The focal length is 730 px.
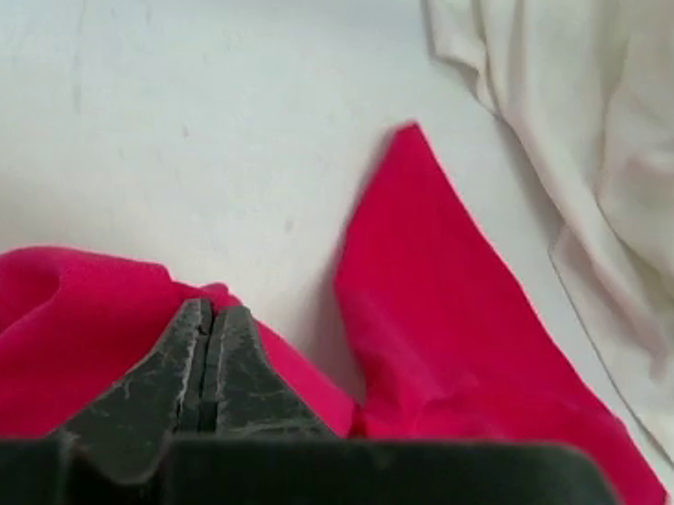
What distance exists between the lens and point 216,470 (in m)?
0.034

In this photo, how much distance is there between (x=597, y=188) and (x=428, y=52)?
4.77 inches

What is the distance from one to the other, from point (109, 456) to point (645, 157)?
0.378 meters

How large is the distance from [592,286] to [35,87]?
0.320 meters

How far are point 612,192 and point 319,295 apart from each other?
174 millimetres

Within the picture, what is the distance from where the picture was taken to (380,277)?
14.69 inches

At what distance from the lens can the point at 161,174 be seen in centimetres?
34.4

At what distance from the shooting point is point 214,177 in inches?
13.99

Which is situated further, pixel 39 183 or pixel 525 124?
pixel 525 124

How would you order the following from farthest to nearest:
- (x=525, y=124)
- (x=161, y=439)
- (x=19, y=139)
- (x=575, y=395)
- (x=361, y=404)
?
(x=525, y=124), (x=575, y=395), (x=361, y=404), (x=19, y=139), (x=161, y=439)

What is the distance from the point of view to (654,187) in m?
0.409

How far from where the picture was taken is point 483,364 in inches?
14.84

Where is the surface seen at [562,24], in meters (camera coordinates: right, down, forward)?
(0.131, -0.133, 0.439)

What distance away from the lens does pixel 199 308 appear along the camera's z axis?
5.44 inches

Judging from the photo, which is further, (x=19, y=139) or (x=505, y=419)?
(x=505, y=419)

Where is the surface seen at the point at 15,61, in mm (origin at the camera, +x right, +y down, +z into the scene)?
(-152, -90, 324)

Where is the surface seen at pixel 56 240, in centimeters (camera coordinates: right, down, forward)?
(-12.8, -0.5, 31.6)

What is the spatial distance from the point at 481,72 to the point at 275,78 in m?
0.124

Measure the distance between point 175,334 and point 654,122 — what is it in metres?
0.355

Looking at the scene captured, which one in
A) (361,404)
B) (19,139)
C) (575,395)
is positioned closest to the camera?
(19,139)

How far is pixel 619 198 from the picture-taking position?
0.415 metres

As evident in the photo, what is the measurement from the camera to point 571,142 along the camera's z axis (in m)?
0.424
